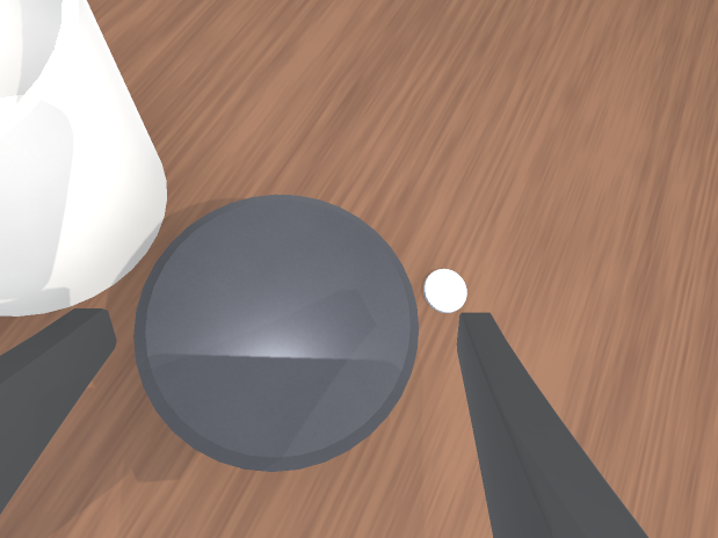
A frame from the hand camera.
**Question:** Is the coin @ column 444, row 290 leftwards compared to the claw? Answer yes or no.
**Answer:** no

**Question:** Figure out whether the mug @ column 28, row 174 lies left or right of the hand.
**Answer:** left

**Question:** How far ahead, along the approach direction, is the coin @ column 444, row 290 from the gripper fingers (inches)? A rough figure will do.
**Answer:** 3 inches

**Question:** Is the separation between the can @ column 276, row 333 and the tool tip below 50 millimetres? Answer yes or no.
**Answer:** yes

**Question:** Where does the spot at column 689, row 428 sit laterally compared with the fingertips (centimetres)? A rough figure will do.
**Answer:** right: 15 centimetres

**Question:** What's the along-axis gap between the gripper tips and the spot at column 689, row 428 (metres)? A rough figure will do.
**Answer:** 0.05 metres

